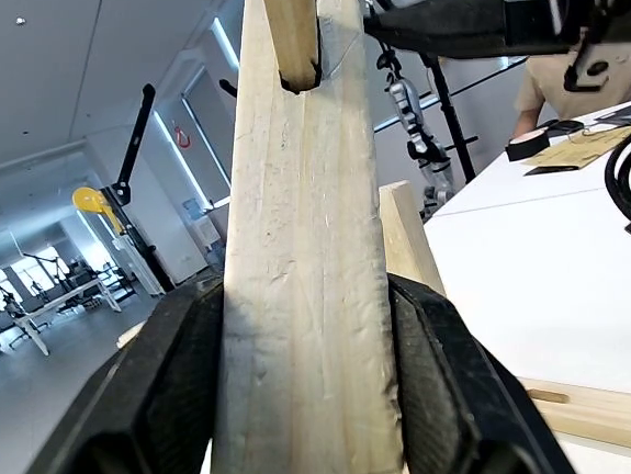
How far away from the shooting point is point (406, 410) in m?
0.066

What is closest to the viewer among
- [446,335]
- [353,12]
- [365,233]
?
[446,335]

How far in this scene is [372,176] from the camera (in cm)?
9.1

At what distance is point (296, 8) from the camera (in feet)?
0.273

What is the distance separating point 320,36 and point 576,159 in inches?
32.03

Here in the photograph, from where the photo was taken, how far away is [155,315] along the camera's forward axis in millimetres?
65

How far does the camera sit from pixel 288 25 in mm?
87

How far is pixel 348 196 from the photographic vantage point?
0.287 feet

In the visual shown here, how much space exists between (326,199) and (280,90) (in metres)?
0.038

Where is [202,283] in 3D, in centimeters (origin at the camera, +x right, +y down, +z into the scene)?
(-2.7, 1.1, 7.9)

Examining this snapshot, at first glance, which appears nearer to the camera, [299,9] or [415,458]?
[415,458]

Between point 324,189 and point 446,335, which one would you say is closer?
point 446,335

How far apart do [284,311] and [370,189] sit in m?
0.039

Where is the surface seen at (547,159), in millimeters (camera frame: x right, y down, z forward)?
(538, -179, 784)

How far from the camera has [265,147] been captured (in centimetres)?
9.4

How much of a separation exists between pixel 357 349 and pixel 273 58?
0.289 ft

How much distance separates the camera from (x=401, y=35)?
15.4 centimetres

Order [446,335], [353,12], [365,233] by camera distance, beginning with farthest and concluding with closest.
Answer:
[353,12] > [365,233] > [446,335]

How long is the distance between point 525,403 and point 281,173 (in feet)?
0.238

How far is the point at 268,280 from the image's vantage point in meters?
0.078

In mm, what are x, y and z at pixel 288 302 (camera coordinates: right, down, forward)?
(-6, 15, 76)

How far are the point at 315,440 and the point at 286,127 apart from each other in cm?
7.9

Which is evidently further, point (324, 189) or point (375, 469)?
point (324, 189)
